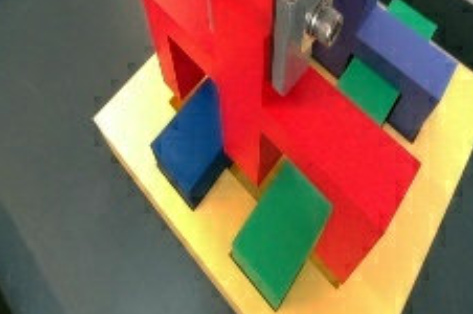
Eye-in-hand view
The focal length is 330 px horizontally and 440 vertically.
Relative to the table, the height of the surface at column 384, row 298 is 5.5cm.
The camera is 27.6cm above the table.
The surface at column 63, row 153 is 0.0cm above the table.
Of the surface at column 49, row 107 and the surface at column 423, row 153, the surface at column 49, row 107 is lower.
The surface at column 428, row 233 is 5.4cm above the table.
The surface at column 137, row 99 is 5.4cm above the table.
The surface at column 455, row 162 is 5.5cm above the table.
